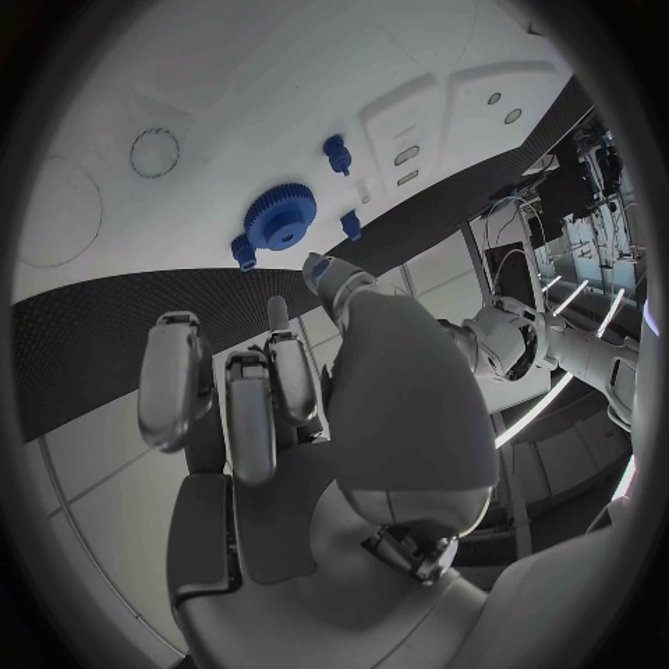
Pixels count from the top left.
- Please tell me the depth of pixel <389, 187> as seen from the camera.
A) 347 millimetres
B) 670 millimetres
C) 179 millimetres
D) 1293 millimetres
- C)
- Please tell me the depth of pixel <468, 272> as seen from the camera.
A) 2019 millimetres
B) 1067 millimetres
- B)
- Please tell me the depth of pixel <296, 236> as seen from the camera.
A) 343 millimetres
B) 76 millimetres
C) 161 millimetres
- C)
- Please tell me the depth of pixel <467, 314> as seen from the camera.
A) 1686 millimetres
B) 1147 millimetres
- B)
